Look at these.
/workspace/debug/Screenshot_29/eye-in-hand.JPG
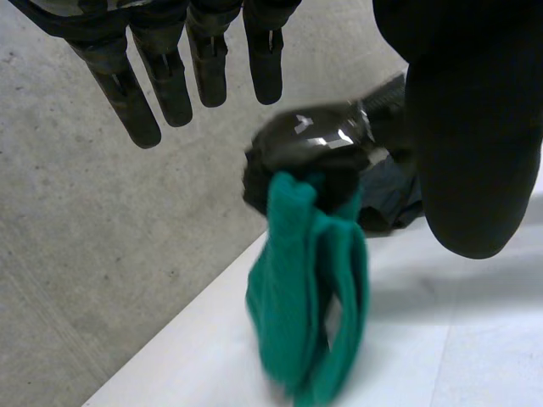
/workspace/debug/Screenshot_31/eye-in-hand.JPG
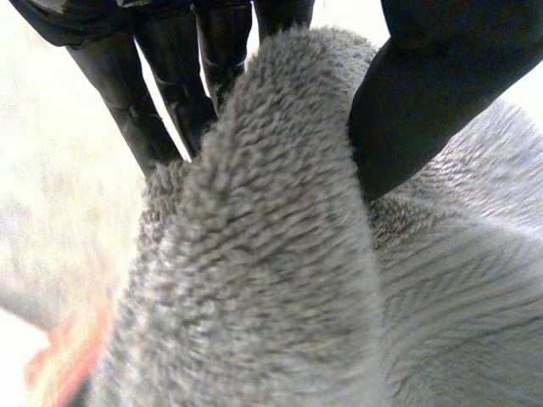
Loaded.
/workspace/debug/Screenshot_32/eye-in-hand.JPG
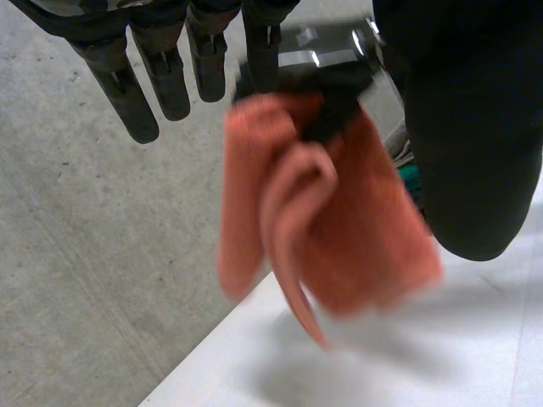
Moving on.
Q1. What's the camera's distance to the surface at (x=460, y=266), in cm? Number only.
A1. 43.8

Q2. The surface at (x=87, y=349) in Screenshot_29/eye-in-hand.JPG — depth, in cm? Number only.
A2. 57.8

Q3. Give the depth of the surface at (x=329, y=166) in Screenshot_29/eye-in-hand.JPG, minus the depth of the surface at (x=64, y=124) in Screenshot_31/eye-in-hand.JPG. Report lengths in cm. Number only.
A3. -17.3

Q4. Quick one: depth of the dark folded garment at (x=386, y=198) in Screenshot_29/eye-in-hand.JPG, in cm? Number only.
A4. 53.9

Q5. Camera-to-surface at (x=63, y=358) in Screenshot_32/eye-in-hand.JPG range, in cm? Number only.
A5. 52.8

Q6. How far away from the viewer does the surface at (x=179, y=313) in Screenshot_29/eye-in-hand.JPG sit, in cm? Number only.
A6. 69.8

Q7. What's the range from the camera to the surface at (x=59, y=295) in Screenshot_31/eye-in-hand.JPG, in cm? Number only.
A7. 45.8

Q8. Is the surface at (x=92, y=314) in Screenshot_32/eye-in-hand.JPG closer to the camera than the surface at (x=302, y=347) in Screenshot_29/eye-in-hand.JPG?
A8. No

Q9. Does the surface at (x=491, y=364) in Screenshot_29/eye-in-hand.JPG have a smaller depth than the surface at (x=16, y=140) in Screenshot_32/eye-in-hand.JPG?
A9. Yes

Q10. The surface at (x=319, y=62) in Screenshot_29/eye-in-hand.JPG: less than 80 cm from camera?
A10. No

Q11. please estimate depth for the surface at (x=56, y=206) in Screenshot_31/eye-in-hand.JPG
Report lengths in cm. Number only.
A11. 45.1

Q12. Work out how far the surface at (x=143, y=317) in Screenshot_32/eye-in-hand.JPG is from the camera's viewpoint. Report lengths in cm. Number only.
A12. 61.8

